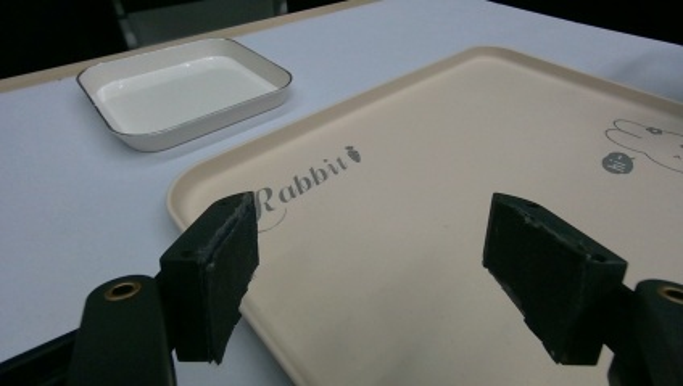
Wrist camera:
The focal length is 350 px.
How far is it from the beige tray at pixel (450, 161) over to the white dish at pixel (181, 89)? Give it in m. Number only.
0.264
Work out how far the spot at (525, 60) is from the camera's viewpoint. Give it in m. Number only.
0.376
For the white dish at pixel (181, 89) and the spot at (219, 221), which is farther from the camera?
white dish at pixel (181, 89)
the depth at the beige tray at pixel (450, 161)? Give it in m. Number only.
0.259
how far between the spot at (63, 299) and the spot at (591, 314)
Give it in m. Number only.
0.226
